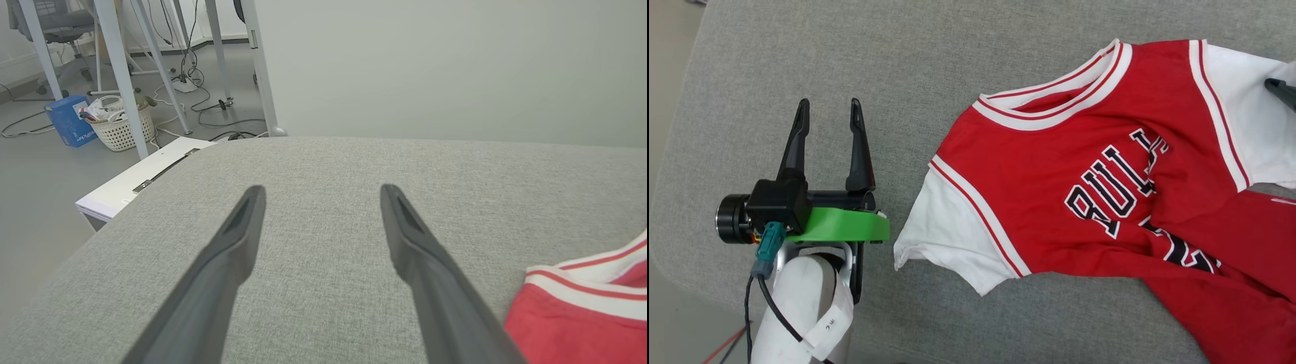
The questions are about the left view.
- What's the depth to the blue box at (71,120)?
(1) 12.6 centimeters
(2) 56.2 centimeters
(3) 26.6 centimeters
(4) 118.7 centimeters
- 4
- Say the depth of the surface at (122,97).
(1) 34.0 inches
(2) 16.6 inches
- 1
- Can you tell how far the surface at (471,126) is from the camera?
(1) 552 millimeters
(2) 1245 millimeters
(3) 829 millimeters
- 1
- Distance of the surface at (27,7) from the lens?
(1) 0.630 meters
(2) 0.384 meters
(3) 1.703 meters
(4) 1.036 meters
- 4
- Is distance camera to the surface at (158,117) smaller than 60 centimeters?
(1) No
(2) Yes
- 1
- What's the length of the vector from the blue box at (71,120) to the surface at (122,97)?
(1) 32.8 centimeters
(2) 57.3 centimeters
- 2
